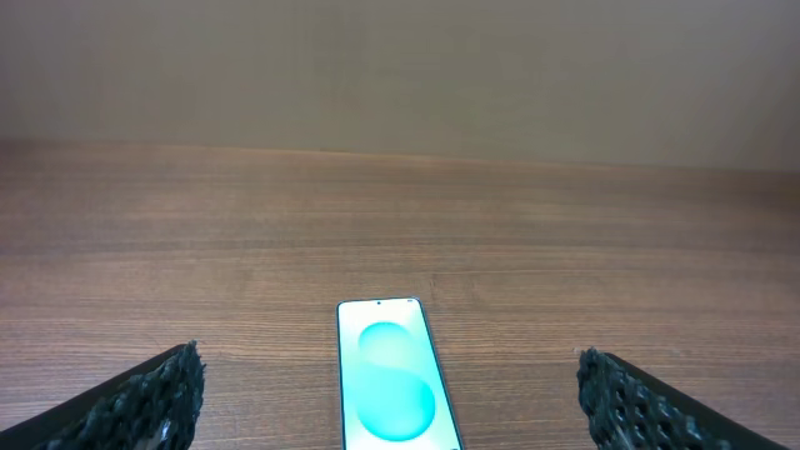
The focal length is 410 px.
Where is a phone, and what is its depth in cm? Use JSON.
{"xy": [398, 416], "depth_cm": 25.0}
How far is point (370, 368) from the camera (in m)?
0.280
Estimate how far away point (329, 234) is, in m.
0.425
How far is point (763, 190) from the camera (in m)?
0.615
